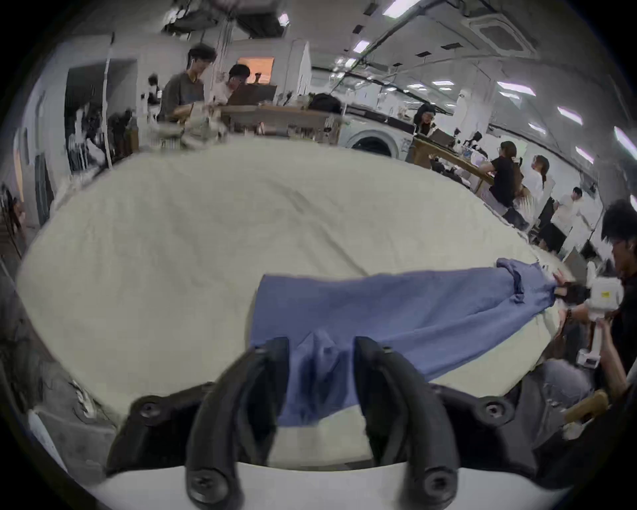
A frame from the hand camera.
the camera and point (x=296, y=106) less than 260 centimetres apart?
Yes.

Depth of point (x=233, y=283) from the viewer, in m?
Roughly 0.186 metres.

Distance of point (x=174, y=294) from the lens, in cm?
Around 15.9 centimetres.

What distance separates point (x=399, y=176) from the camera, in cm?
The camera is 66.1 centimetres from point (x=399, y=176).

